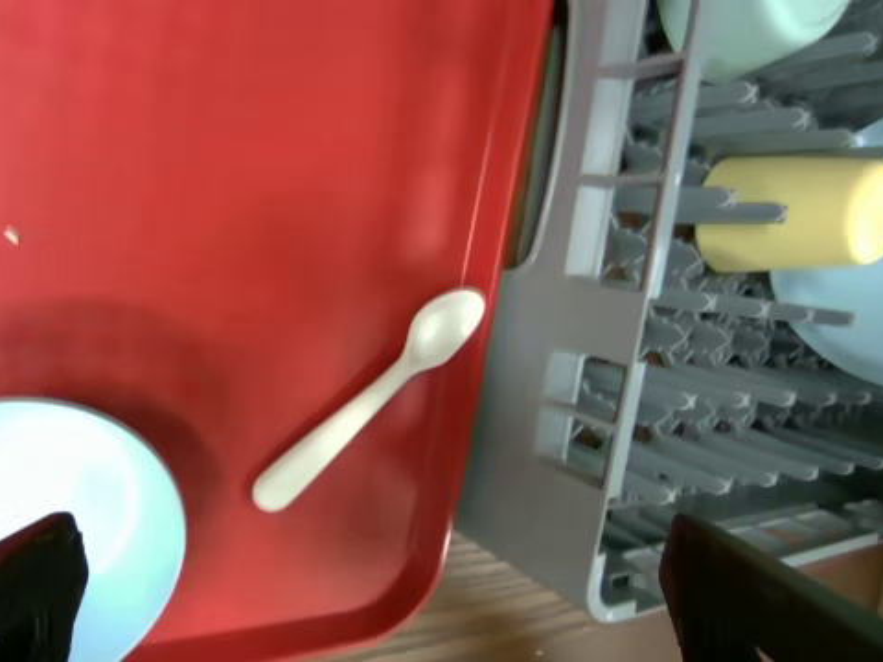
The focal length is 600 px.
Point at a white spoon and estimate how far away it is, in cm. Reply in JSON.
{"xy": [447, 319], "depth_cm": 32.1}
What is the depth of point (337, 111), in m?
0.282
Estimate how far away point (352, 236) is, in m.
0.297
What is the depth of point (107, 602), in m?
0.242
